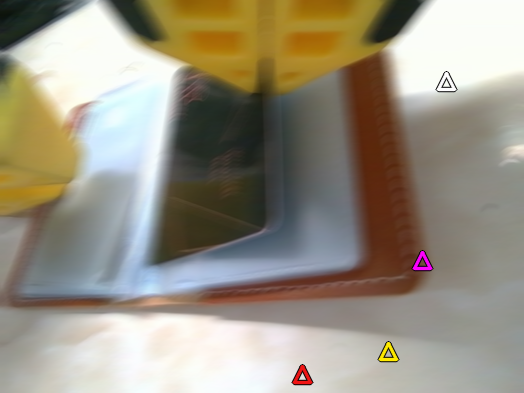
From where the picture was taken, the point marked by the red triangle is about 7.6 centimetres away.
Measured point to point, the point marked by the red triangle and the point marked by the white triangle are 8.9 centimetres apart.
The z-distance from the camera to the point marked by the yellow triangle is 7.1 centimetres.
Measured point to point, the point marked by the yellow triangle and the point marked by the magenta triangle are 2.2 centimetres apart.
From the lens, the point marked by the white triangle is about 9.2 centimetres away.
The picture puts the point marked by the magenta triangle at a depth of 7.5 centimetres.
